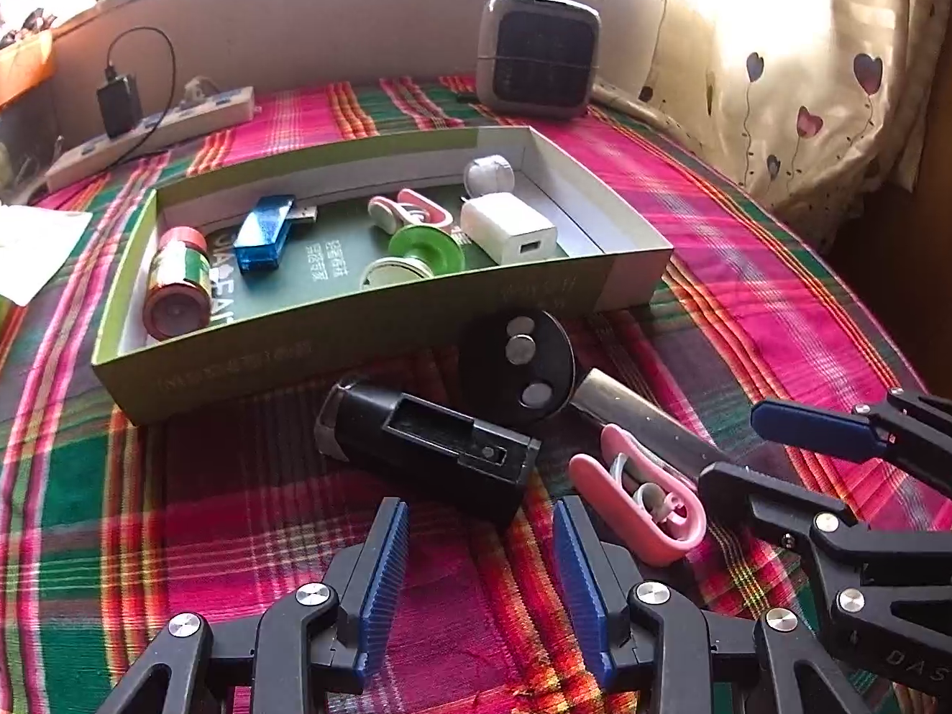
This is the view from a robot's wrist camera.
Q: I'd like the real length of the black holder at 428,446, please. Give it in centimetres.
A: 6.5 cm
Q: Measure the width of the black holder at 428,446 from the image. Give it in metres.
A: 0.025 m
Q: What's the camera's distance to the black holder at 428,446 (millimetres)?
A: 124 mm
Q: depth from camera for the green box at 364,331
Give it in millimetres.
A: 150 mm
